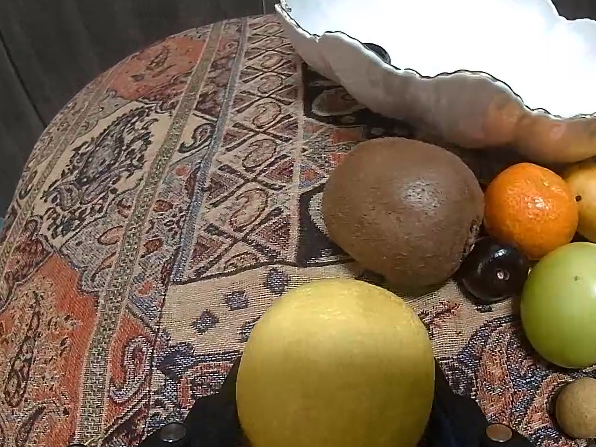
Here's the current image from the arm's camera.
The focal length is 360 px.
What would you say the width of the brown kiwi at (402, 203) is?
57 millimetres

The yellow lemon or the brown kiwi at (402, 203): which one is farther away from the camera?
the brown kiwi

